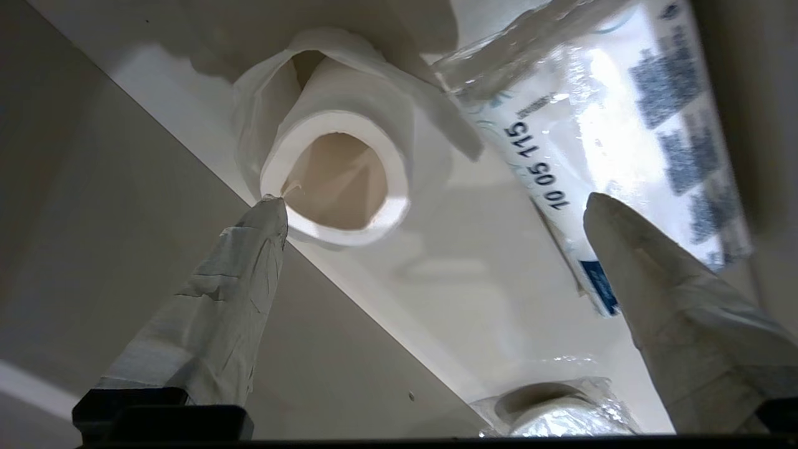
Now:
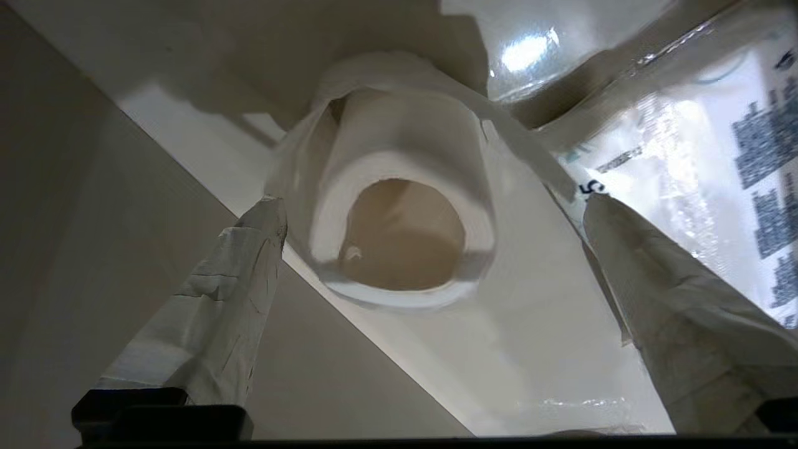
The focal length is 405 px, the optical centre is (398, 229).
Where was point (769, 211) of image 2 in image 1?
[677, 151]
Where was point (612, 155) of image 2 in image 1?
[531, 100]
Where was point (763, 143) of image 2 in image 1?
[662, 86]
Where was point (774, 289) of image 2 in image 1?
[694, 226]
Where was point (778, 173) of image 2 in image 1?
[680, 115]
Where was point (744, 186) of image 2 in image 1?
[651, 126]
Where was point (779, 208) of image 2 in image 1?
[687, 148]
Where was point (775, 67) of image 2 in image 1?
[661, 17]
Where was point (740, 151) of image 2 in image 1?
[643, 93]
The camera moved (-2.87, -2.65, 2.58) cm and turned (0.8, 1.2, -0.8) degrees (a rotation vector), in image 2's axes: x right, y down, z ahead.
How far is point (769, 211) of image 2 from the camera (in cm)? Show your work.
Match in image 1: (677, 151)
Lens distortion: small
With the camera's turn undone = (677, 151) rotated by (-0.8, -1.2, 0.8) degrees = (665, 162)
Disparity in x = 665 − 769 = -104 px
Pixels from centre = 665 − 398 = 267 px
Depth = (focal length × move right − pixels from centre × move ahead) ÷ disparity = (405 × (-2.87) − 267 × 2.58) ÷ (-104) = (-1162.35 − 688.86) ÷ (-104) = -1851.21 ÷ (-104) = 17.8 cm
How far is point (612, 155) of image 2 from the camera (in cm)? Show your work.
Match in image 1: (531, 100)
Lens distortion: small
With the camera's turn undone = (531, 100) rotated by (-0.8, -1.2, 0.8) degrees = (523, 109)
Disparity in x = 523 − 612 = -89 px
Pixels from centre = 523 − 398 = 125 px
Depth = (focal length × move right − pixels from centre × move ahead) ÷ disparity = (405 × (-2.87) − 125 × 2.58) ÷ (-89) = (-1162.35 − 322.5) ÷ (-89) = -1484.85 ÷ (-89) = 16.7 cm
